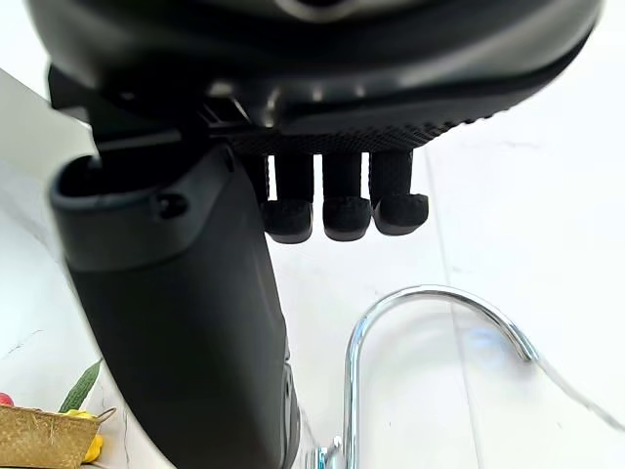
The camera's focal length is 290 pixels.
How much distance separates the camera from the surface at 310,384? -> about 0.485 m
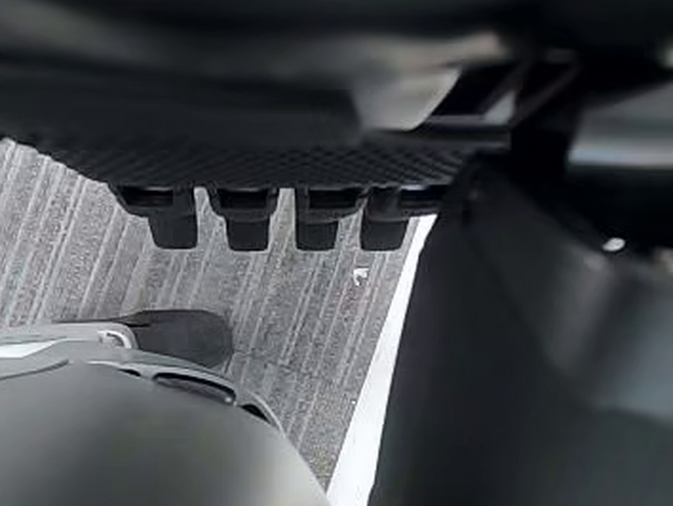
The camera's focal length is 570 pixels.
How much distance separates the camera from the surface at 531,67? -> about 0.054 m
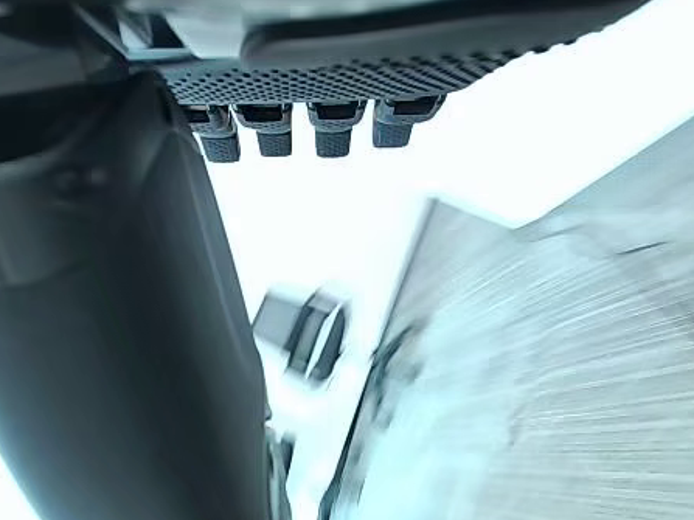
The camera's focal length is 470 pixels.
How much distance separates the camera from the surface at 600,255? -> about 0.807 m
